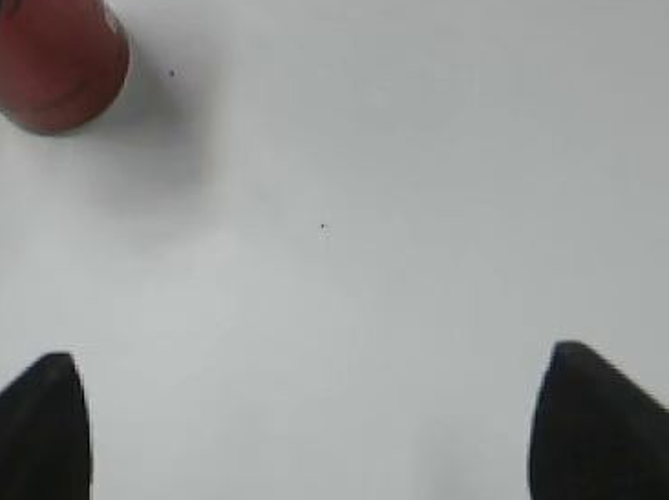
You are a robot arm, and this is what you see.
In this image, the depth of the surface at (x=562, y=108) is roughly 32.7 centimeters.
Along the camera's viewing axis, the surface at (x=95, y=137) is 33.7 centimeters out.
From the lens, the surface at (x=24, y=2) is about 26.5 centimeters away.
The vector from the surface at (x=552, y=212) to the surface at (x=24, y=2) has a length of 18.7 centimeters.
